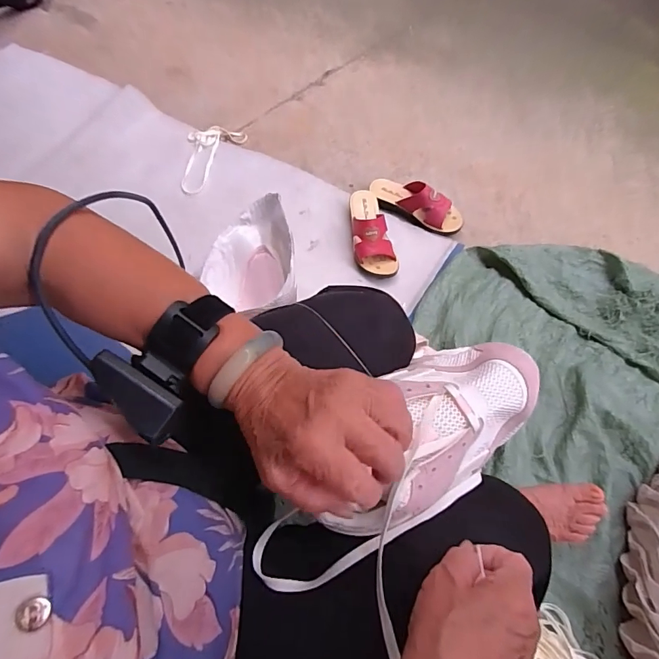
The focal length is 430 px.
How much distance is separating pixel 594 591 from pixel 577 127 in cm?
104.7

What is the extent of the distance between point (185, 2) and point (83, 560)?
6.099 feet

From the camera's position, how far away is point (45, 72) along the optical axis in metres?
1.292

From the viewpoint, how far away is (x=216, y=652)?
0.899 ft

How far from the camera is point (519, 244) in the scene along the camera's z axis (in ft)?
3.169

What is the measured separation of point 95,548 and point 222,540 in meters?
0.123

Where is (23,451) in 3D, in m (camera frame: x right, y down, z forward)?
(-0.146, 0.059, 0.205)

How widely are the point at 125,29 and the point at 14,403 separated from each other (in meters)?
1.692

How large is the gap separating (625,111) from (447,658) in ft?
4.654

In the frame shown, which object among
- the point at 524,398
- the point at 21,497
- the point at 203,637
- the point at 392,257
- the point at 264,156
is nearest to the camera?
the point at 21,497

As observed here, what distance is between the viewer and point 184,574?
278mm

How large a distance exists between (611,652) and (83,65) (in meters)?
1.843

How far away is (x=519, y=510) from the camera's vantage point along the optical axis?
35.1cm

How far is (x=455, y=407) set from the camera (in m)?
0.349

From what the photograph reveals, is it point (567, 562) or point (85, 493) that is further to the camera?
point (567, 562)

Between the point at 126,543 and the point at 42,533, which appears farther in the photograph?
the point at 126,543

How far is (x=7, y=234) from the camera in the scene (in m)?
0.264

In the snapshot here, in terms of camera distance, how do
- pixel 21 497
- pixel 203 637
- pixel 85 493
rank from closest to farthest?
pixel 21 497, pixel 85 493, pixel 203 637

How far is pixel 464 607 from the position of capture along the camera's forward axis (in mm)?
243

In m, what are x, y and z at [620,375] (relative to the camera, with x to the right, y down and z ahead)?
(0.556, 0.088, 0.817)

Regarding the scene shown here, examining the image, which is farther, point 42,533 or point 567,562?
point 567,562

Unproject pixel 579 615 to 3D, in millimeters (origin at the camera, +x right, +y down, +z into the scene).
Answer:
(379, 434, 648)

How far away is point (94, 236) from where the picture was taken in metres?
0.293
